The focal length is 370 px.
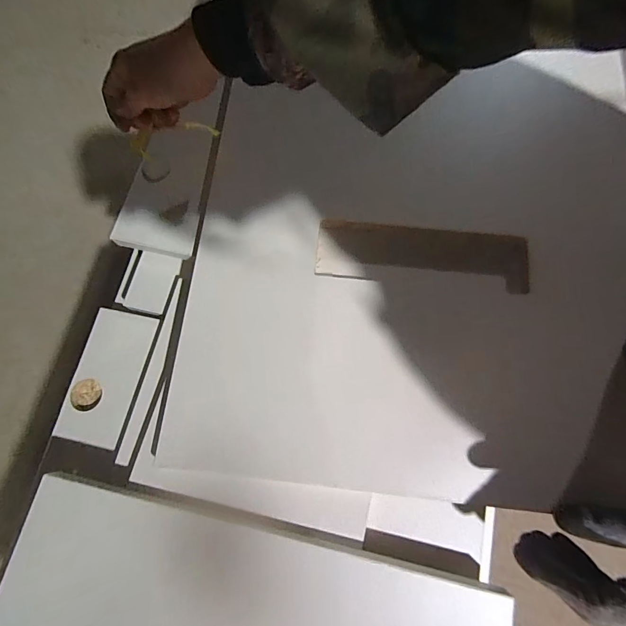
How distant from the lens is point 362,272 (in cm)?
40.4

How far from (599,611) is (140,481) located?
36.3 cm

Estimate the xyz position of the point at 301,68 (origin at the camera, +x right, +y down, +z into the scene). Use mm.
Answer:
(-9, -201, 301)

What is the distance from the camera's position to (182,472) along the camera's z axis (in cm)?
33.2

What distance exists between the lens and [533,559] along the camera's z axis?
27.2 centimetres

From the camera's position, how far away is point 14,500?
1060mm

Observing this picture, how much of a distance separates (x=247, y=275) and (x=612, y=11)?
1.050 feet

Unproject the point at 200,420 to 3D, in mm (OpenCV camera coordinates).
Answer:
(-108, 102, 350)

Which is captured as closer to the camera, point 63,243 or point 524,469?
point 524,469

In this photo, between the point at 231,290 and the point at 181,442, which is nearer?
the point at 181,442

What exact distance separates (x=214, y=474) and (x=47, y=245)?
53.56 inches

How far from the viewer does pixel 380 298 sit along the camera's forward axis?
375 millimetres

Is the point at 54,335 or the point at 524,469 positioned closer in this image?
the point at 524,469

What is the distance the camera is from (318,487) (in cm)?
32.5

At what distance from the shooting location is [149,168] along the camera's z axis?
43.2cm

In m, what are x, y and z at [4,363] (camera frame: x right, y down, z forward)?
(-0.967, 0.158, 1.151)

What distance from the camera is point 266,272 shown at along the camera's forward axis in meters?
0.388

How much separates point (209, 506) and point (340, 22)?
0.404 metres

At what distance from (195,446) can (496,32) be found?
383 millimetres

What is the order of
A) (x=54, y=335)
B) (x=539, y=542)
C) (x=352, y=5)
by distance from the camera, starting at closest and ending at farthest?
(x=352, y=5) < (x=539, y=542) < (x=54, y=335)

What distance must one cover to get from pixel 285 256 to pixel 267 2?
20.6cm

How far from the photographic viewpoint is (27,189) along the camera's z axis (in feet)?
4.298

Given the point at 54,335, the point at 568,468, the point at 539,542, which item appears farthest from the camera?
the point at 54,335
